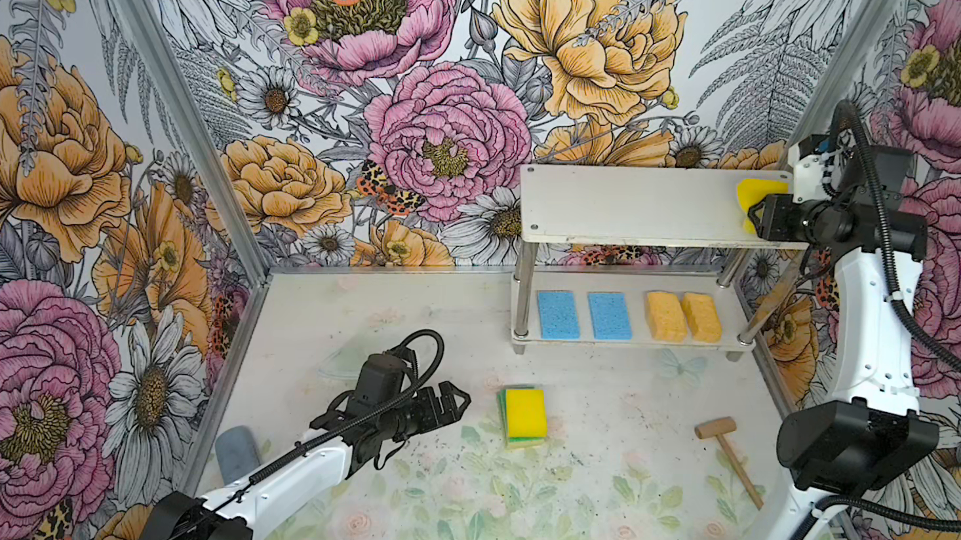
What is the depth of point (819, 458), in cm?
52.5
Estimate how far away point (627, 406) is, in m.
1.003
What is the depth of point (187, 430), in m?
0.974
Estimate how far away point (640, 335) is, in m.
1.033
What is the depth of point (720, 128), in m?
1.007
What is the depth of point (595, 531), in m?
0.844
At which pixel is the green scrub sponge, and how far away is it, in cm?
(524, 409), 91.8 cm
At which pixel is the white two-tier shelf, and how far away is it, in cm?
(615, 259), 128.6 cm
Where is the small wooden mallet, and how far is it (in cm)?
(716, 426), 94.6 cm
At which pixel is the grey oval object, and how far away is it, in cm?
(236, 454), 89.2 cm
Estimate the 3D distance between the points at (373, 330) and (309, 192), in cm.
34.1
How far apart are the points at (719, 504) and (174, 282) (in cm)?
107.3
